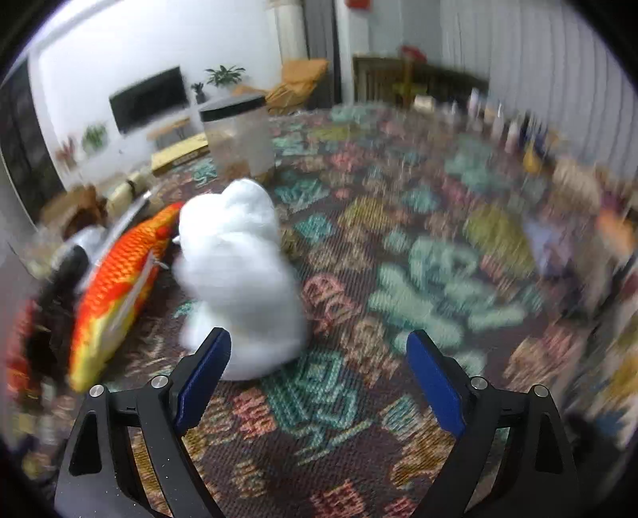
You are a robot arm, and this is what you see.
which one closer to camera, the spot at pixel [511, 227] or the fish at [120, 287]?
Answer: the fish at [120, 287]
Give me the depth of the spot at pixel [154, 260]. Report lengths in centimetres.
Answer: approximately 18.3 centimetres
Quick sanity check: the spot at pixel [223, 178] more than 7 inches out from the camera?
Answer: yes
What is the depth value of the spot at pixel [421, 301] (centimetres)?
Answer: approximately 17.0 centimetres
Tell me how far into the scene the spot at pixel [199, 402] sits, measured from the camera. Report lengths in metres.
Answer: approximately 0.069 metres
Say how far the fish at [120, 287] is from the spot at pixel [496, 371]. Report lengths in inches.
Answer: approximately 11.1 inches
